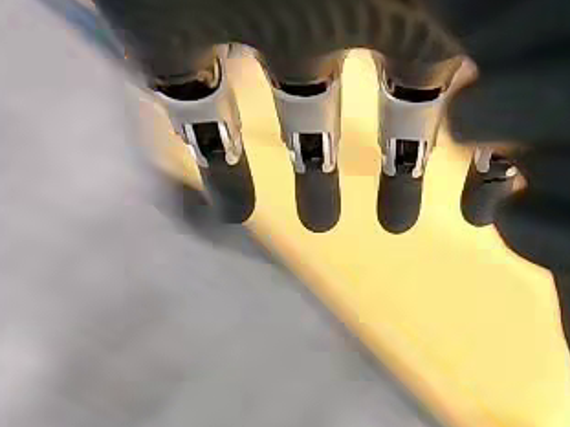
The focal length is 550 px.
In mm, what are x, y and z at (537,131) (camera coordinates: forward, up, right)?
(57, 9, 26)

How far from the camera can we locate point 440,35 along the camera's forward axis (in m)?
0.077

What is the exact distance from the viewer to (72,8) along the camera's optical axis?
0.623 m

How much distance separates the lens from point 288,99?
0.462 feet

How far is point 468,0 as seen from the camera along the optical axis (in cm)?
6.1

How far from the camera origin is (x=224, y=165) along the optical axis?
16.5cm

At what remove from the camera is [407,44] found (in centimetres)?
9.0

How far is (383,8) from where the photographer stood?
0.082 meters

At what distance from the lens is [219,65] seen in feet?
0.395

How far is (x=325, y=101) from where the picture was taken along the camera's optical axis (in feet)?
0.468
